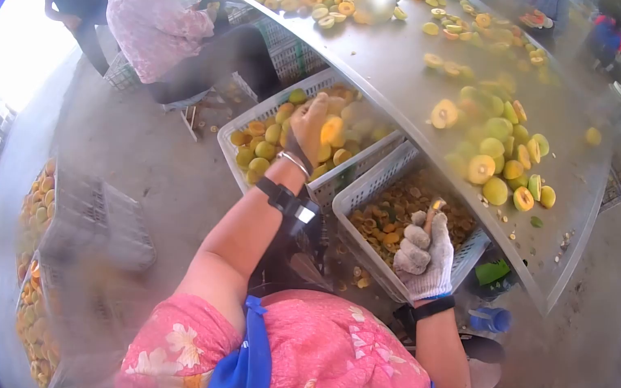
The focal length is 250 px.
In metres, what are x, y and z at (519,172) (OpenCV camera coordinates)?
(0.457, -0.049, 0.404)

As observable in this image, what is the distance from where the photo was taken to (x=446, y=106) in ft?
1.610

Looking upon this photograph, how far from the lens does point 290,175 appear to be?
39.5cm

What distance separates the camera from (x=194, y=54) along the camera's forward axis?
2.340 feet

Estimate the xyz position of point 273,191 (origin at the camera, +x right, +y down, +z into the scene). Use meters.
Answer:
(-0.057, -0.005, 0.381)

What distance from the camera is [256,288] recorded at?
0.452m

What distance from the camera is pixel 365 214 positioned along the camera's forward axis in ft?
2.484

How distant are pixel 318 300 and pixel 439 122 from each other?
456 mm

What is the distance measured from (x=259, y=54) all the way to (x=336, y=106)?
579mm

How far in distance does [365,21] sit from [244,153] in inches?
24.74

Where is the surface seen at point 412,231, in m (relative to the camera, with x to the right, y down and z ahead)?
(0.162, 0.059, 0.370)

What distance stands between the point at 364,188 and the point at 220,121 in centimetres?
80.6

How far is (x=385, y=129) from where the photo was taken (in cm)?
71.8

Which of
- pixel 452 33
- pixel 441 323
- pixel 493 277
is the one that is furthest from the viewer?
pixel 452 33

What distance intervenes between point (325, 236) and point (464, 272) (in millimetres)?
352

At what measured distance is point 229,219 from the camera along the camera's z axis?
0.357m

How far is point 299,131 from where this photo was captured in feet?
1.302

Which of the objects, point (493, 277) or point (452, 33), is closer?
point (493, 277)

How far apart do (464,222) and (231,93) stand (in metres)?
1.212

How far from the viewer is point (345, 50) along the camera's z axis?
2.231 feet

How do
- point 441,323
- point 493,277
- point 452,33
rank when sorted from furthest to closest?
point 452,33 → point 493,277 → point 441,323

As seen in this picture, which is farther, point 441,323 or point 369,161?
point 369,161
